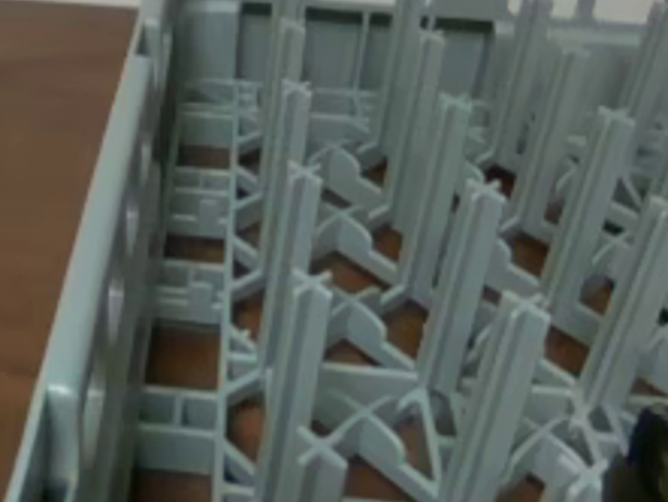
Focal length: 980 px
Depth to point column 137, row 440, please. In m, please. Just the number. 0.304
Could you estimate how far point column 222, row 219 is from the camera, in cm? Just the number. 39.6
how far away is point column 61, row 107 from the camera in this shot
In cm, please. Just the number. 48.8
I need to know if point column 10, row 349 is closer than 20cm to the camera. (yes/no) No.
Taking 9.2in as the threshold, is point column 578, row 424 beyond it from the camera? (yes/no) Yes.
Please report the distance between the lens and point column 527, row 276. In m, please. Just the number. 0.397
